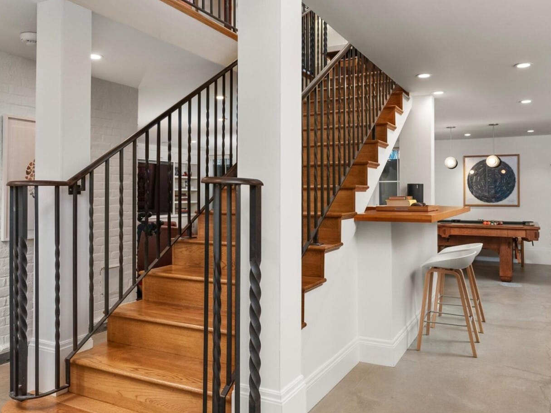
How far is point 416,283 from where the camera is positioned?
4.20 meters

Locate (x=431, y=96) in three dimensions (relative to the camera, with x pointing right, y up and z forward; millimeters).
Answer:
(1631, 1155, 4812)

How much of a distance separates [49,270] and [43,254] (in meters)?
0.11

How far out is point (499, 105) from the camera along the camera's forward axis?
5.46 meters

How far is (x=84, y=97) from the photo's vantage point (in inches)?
107

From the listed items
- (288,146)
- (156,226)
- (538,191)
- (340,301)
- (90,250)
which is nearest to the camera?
(288,146)

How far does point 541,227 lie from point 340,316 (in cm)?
680

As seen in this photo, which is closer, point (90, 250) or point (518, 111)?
point (90, 250)

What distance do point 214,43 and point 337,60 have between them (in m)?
0.94

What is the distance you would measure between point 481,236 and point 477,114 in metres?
1.99

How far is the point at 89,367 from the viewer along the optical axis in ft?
8.13

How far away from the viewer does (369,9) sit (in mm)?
2654

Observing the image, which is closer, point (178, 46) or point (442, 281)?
point (178, 46)

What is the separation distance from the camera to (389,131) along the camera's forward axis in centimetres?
419

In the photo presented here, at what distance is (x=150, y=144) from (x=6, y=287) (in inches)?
256

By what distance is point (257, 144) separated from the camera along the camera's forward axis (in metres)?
1.91

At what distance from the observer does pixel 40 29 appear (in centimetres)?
266

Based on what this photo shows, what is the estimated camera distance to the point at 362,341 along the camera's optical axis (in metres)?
3.50

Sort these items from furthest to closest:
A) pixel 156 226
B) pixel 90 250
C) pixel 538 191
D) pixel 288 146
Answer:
pixel 538 191
pixel 156 226
pixel 90 250
pixel 288 146

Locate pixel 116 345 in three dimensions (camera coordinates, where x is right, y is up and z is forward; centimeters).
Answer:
(-97, -85, 278)

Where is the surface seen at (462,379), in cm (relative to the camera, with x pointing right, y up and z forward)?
(128, -119, 313)

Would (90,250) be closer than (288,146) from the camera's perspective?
No

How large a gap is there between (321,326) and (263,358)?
1066 mm
